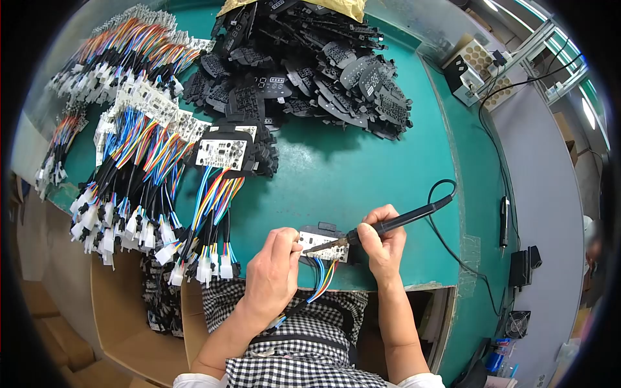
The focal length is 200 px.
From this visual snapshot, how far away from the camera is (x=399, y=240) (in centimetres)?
23.6

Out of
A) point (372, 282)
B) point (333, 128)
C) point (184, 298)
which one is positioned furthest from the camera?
point (184, 298)

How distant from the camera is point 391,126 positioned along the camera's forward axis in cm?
40.4

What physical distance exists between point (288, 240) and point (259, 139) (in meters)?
0.125

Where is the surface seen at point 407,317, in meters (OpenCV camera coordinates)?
(0.167, 0.203, 0.277)

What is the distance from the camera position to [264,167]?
24.8 centimetres

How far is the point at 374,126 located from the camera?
15.40 inches

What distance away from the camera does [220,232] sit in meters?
0.261

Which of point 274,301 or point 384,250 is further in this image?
point 384,250

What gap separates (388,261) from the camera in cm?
23.7

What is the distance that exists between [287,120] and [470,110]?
2.807ft

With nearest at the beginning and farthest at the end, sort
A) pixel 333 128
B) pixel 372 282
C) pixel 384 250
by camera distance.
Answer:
pixel 384 250
pixel 372 282
pixel 333 128

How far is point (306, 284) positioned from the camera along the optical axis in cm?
28.7

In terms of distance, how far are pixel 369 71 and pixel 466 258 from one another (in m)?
0.508

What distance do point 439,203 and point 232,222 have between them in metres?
0.284

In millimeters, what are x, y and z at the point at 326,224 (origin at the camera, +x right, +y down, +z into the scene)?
(21, 36, 315)

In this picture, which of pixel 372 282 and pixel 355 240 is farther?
pixel 372 282

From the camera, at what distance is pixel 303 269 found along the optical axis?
293 mm

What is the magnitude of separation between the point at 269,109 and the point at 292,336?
0.439 meters

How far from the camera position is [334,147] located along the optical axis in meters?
0.358

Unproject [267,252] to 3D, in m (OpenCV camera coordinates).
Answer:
(-0.052, 0.059, 0.220)

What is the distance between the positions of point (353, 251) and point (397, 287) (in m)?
0.094
